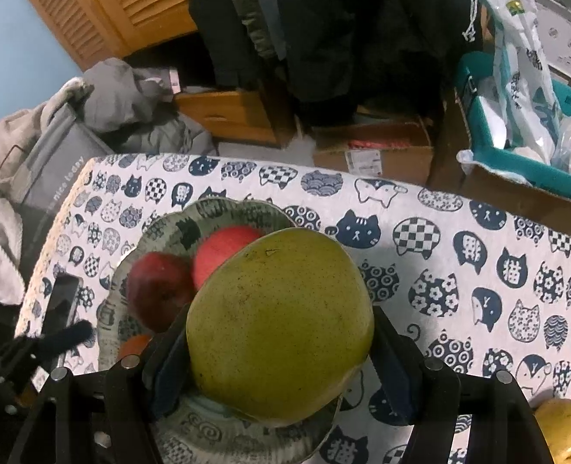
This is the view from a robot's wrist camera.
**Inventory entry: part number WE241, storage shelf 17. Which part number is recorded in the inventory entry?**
The recorded part number is WE241.

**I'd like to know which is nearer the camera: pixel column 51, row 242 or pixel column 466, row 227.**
pixel column 466, row 227

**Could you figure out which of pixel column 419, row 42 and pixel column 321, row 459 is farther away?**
pixel column 419, row 42

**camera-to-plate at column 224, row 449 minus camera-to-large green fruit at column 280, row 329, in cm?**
~10.2 cm

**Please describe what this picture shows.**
A large yellowish-green fruit is held between dark gripper fingers above a plate of reddish fruit, on a surface covered with a cat-patterned cloth, with clothing and boxes in the background.

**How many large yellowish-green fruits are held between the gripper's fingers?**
One.

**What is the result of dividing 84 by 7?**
Twelve.

